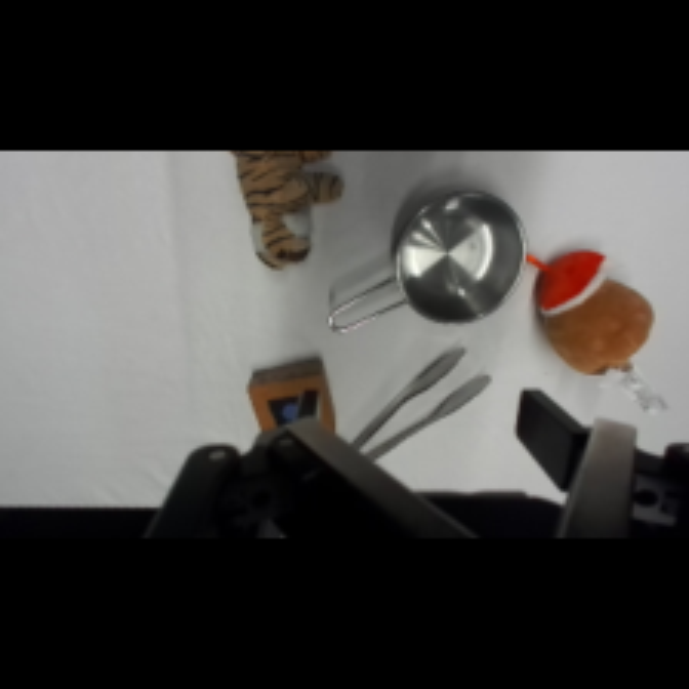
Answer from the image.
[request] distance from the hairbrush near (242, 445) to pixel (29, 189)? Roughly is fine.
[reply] not in view
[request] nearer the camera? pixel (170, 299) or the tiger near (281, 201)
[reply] the tiger near (281, 201)
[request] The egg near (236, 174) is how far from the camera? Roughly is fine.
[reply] not visible
